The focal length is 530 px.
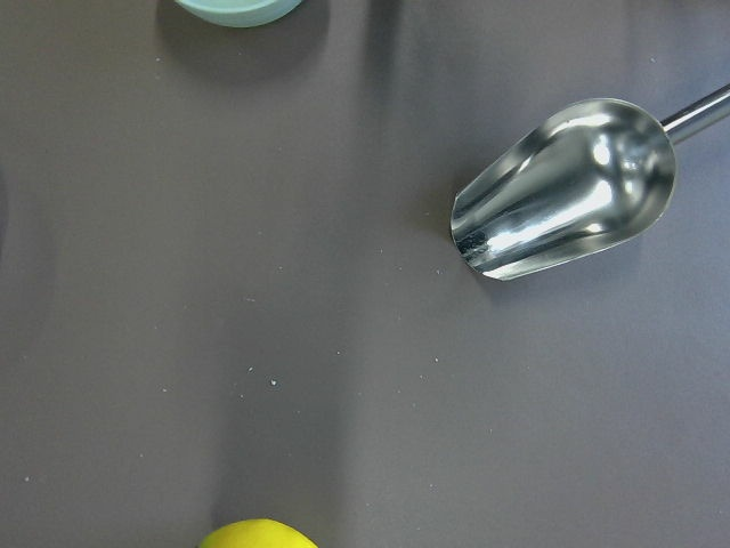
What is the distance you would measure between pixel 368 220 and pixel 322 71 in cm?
12.0

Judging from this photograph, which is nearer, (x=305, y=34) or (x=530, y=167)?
(x=530, y=167)

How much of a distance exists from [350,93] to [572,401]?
0.274 m

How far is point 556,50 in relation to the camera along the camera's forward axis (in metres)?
0.391

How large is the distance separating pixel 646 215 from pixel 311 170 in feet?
0.760

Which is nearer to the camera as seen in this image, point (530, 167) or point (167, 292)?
point (530, 167)

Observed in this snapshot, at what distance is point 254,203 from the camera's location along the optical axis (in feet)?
1.280

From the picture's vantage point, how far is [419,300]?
379 millimetres

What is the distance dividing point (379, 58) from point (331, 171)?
93 millimetres

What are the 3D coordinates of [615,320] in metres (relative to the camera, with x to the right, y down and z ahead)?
(0.175, 0.034, 0.371)

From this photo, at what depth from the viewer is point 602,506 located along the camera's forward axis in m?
0.361

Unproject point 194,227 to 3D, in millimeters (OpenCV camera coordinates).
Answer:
(-127, -33, 390)

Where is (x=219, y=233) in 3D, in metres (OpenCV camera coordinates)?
(-0.108, -0.029, 0.389)

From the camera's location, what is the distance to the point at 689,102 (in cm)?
38.3

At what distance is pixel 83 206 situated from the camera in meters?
0.395

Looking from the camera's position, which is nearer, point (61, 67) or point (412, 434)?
point (412, 434)

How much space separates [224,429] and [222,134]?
217 mm

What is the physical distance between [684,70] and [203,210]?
36.9 centimetres

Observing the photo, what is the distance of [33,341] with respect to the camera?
1.271ft

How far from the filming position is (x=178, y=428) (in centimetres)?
37.8

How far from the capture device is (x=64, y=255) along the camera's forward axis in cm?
39.2
